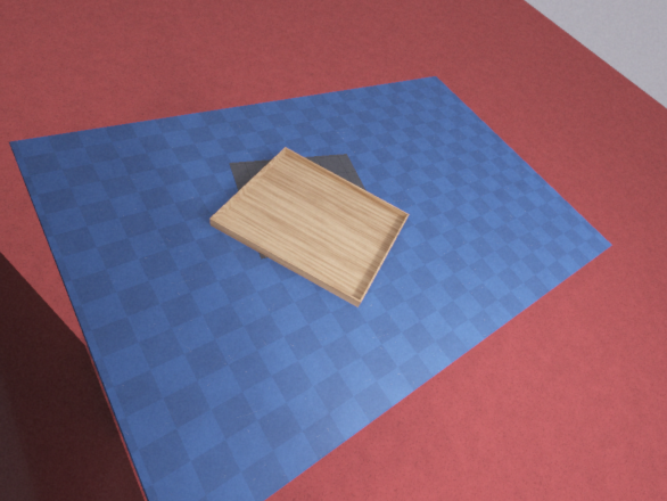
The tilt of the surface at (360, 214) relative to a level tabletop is 0 degrees.
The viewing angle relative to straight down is 37 degrees.
